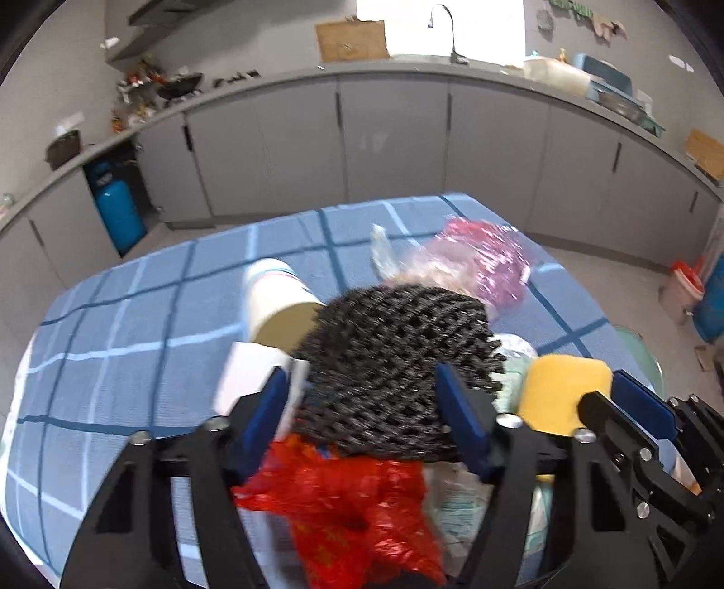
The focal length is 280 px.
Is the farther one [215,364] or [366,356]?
[215,364]

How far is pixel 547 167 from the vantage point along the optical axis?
0.89 metres

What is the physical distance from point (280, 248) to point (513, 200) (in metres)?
1.11

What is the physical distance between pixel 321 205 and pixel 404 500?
1.29m

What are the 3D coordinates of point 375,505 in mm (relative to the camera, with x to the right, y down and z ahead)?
(7, 90, 97)

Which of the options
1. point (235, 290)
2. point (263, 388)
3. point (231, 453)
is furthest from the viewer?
point (235, 290)

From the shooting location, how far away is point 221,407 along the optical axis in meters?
0.15

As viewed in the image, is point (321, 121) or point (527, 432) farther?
point (321, 121)

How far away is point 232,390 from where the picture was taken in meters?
0.15

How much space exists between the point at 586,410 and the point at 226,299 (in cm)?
33.1

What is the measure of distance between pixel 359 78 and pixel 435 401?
1.13 m

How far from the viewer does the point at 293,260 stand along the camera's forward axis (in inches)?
12.95

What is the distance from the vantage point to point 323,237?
361mm

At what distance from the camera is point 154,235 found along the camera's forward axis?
4.703 feet

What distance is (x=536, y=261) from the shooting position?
31.6 cm

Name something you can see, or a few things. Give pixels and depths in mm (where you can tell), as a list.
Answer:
- paper cup (276,304): 194 mm
- red plastic bag (349,512): 100 mm
- blue checked tablecloth (113,317)
- black foam net (394,363)
- sponge (561,390): 107 mm

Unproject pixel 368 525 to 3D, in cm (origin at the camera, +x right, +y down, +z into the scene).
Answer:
(0.4, 10.0, 9.2)

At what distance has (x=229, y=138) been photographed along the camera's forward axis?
106.3 cm
